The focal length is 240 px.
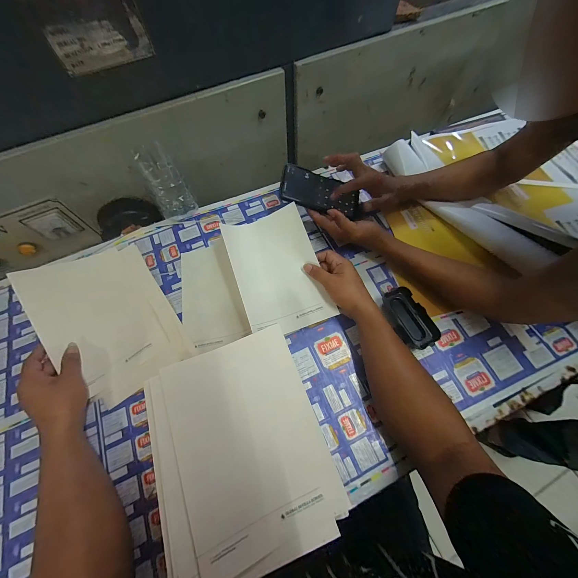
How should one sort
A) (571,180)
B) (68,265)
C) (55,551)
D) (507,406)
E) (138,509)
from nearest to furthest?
(55,551) → (138,509) → (507,406) → (68,265) → (571,180)

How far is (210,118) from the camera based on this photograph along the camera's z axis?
487 mm

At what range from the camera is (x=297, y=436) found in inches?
11.55

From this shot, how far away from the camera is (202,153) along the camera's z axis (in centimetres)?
53.1

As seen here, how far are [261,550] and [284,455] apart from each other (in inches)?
3.28

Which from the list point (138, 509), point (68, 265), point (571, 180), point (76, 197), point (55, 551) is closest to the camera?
point (55, 551)

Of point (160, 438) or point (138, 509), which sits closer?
point (160, 438)

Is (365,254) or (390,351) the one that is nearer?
(390,351)

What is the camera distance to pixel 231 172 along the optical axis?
59.4 cm

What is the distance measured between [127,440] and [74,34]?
0.579 metres

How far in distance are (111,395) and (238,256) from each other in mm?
303

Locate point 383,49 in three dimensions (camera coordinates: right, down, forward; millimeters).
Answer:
(208, -529, 539)

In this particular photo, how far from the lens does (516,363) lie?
1.367 feet

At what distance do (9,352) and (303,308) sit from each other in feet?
1.725

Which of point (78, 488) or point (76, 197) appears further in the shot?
point (76, 197)

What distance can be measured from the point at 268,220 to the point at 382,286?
250mm

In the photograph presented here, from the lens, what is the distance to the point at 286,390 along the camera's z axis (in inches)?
12.36

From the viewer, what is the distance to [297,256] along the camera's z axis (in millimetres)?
439

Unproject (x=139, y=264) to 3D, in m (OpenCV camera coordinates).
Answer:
(-0.289, -0.047, 0.473)

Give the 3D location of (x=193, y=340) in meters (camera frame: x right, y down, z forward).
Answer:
(-0.169, 0.092, 0.431)

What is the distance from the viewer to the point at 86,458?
32.7cm

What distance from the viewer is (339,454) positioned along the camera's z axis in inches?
14.34

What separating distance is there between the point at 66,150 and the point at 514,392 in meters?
0.859
